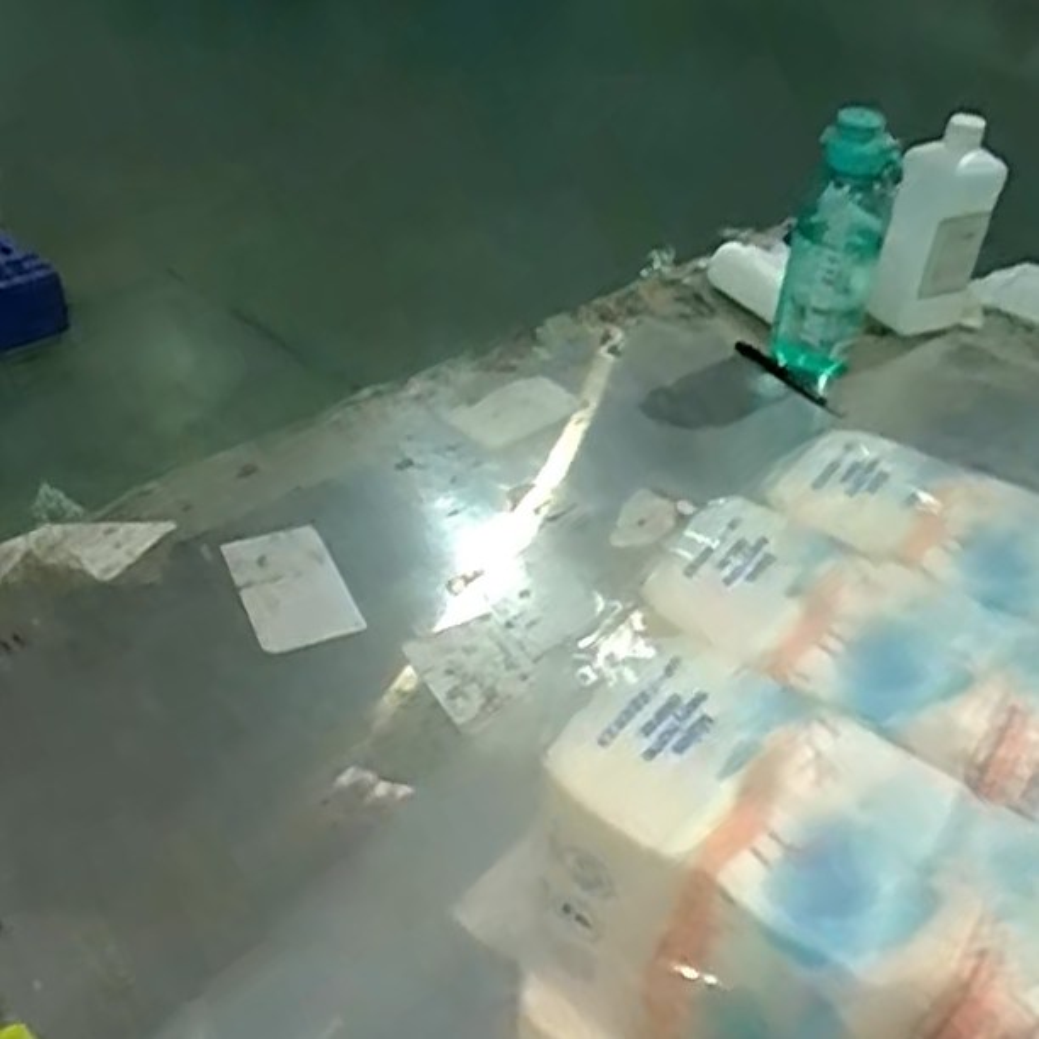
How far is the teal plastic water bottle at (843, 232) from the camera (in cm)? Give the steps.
Edges: (873, 109), (801, 380)
Actual size: about 27.1 cm
Size in the image = sqrt((873 - 801)^2 + (380 - 109)^2) = 280 px
Focal length: about 1110 px
Distance = focal length * actual size / size in the image = 1110 * 27.1 / 280 = 107.4 cm
